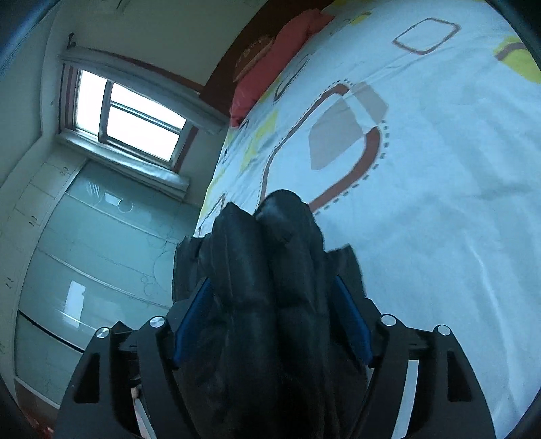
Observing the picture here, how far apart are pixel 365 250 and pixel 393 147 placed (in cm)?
10.2

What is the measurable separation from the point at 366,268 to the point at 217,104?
1729 millimetres

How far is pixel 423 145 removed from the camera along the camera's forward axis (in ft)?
0.43

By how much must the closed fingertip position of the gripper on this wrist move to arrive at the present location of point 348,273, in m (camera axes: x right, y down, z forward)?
(0.052, -0.004, 0.011)

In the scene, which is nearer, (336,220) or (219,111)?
(336,220)

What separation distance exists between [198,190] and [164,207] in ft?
1.54

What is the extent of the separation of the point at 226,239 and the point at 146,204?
7.990 feet

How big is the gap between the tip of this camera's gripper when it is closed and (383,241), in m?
0.09

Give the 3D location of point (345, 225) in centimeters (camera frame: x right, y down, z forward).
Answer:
(6.6, -0.3, 18.3)

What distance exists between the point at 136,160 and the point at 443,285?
253.9 cm

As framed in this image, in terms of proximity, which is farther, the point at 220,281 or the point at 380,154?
the point at 380,154

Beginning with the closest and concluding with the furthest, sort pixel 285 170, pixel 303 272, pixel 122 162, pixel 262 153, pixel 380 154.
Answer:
1. pixel 303 272
2. pixel 380 154
3. pixel 285 170
4. pixel 262 153
5. pixel 122 162

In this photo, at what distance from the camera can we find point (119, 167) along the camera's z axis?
71.10 inches

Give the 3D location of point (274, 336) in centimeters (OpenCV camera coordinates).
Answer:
(0.0, 5.4, 9.4)

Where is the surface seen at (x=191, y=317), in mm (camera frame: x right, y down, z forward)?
(-37, 40, 81)

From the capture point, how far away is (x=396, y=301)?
0.12m

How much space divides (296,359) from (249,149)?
61.3 centimetres

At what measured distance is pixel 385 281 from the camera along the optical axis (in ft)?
0.42

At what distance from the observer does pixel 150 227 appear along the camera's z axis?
1993 millimetres

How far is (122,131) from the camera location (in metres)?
1.71

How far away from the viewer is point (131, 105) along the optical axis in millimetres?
1482

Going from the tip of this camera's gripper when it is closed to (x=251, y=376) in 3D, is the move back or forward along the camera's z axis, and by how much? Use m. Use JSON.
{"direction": "back", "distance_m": 0.048}

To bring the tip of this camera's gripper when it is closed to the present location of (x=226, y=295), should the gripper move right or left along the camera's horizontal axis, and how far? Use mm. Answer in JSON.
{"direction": "left", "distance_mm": 28}

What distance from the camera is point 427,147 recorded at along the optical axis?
5.00 inches

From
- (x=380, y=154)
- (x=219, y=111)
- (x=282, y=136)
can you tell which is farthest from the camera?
(x=219, y=111)

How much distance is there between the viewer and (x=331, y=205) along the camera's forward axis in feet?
0.69

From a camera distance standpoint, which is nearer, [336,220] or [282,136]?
[336,220]
